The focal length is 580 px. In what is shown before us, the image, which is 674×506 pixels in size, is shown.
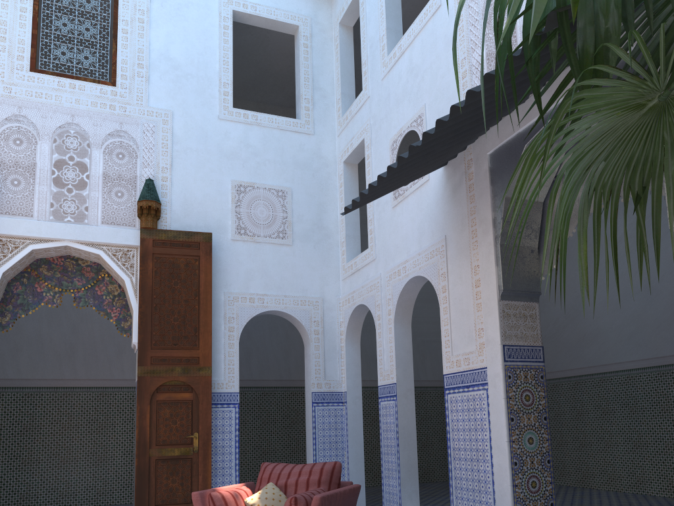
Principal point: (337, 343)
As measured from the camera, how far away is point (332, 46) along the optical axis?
5707mm

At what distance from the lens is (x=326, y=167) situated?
5488 mm

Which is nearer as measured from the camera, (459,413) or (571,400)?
(459,413)

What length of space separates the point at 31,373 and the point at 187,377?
2778 millimetres

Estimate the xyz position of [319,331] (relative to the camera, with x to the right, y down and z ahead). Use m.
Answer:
(-0.16, -0.11, 5.22)

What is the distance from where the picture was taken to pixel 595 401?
6.68 metres

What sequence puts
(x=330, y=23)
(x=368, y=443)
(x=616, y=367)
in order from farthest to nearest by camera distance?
1. (x=368, y=443)
2. (x=616, y=367)
3. (x=330, y=23)

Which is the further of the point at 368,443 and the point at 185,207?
the point at 368,443

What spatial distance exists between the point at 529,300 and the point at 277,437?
466 centimetres

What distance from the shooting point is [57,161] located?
15.1 ft

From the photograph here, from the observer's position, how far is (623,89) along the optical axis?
5.53 ft

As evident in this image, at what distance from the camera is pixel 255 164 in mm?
5226

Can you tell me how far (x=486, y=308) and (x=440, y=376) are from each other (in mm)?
5120

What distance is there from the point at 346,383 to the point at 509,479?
2319 millimetres

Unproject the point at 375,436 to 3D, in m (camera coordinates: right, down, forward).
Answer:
(0.52, 1.24, 7.78)

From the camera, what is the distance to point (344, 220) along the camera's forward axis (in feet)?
17.4

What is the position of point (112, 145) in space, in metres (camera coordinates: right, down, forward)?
(-1.85, -1.64, 4.77)

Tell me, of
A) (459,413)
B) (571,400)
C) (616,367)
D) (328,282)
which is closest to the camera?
(459,413)

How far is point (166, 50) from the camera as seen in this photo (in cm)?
507

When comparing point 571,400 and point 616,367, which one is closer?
point 616,367

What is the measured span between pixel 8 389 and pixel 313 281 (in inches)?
144

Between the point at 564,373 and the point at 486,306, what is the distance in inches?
173

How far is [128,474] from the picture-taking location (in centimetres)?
658
